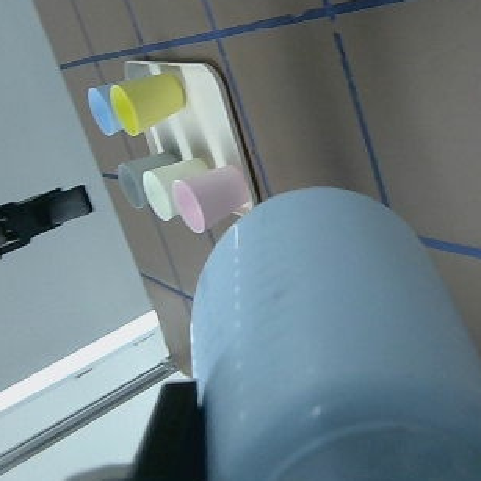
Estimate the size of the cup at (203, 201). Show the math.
Real size ~ 10.4 cm
Endpoints: (177, 210), (248, 188)
Size in pixels = sqrt((248 - 177)**2 + (210 - 188)**2) = 74 px
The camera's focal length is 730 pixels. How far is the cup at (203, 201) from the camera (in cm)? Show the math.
Depth = focal length * real size / size in pixels = 730 * 10.4 / 74 = 102.6 cm
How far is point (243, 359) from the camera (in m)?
0.136
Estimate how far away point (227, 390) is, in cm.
13.3
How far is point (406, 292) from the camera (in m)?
0.146
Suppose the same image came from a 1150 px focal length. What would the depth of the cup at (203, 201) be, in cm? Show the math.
Depth = focal length * real size / size in pixels = 1150 * 10.4 / 74 = 161.6 cm
